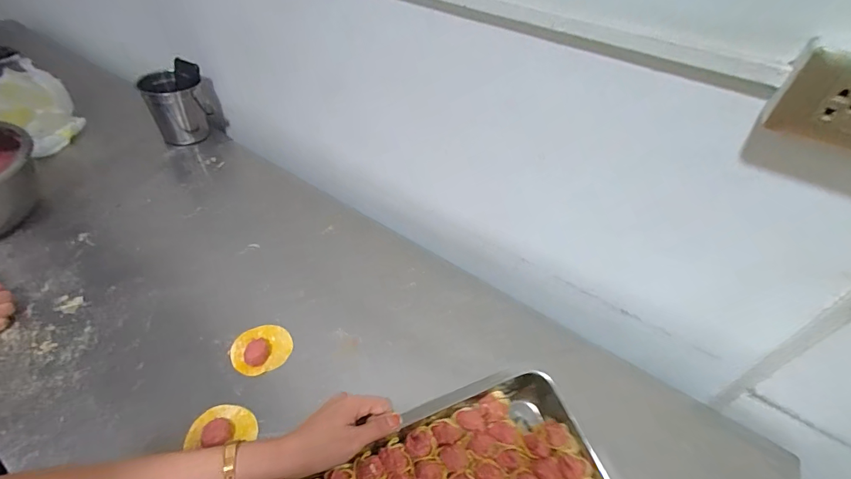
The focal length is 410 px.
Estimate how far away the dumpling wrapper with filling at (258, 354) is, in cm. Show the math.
Edges: (229, 350), (292, 350)
Physical size ≈ 9.4 cm
Size in the image = 292 - 229 = 63 px
Distance from the camera = focal length * physical size / size in the image = 410 * 9.4 / 63 = 61.2 cm
